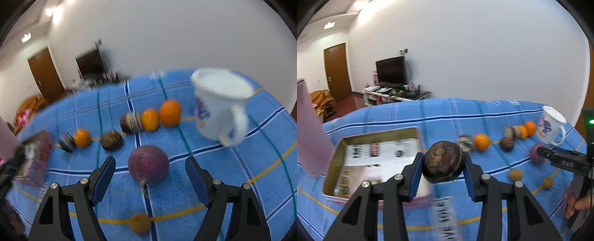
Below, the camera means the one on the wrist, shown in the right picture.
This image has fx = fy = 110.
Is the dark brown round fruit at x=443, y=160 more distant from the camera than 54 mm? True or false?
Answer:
true
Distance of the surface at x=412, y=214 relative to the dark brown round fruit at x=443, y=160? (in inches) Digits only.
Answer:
4.7
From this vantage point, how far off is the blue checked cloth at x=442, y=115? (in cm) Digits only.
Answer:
28.6
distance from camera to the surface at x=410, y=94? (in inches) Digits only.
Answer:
54.0
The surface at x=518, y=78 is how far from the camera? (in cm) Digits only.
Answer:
89.7
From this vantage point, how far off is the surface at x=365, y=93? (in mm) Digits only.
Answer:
1914
